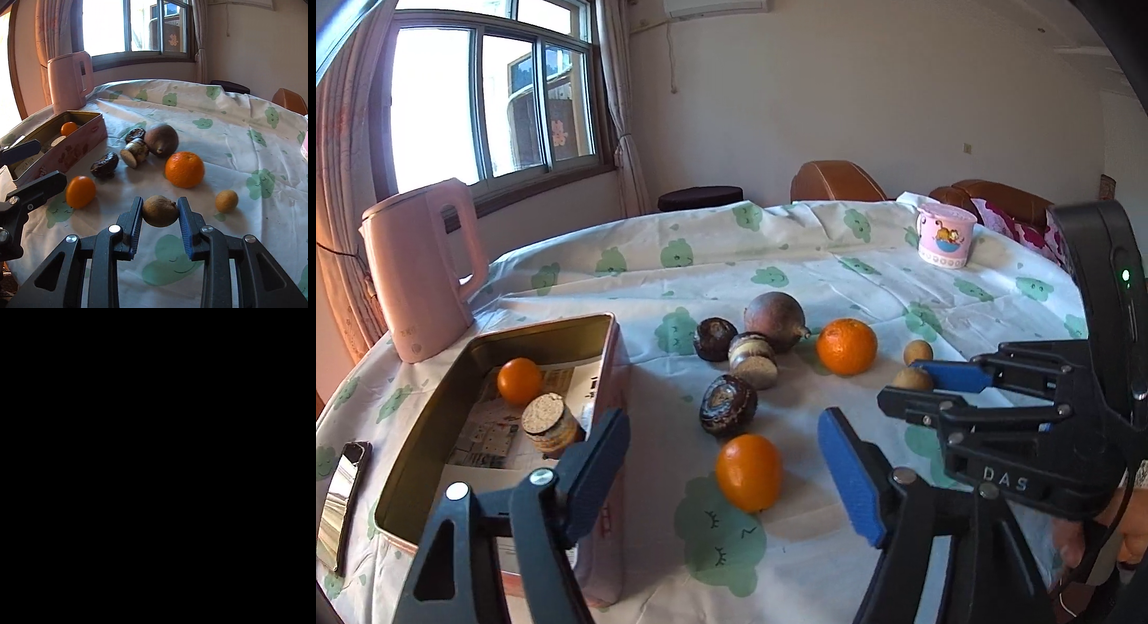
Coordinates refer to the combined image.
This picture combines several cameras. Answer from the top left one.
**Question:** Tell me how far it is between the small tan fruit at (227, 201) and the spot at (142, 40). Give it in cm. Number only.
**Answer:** 184.7

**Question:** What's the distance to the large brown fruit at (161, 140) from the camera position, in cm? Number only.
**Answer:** 18.9

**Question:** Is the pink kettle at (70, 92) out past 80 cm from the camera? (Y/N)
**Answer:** N

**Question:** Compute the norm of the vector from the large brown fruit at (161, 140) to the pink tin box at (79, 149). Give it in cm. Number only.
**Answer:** 13.8

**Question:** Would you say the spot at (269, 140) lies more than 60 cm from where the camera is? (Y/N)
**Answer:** N

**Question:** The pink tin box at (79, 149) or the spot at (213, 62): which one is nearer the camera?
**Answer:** pink tin box at (79, 149)

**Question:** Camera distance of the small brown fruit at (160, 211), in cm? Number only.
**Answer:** 9.8

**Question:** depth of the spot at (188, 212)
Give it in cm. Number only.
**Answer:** 9.4

